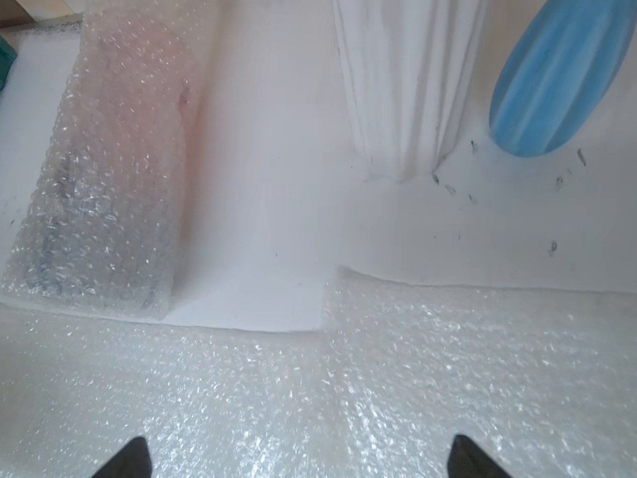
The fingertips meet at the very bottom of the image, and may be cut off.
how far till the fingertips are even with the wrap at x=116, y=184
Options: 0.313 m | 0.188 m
0.188 m
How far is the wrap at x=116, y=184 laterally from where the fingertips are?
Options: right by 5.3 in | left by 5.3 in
left by 5.3 in
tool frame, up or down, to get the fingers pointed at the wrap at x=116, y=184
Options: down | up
up
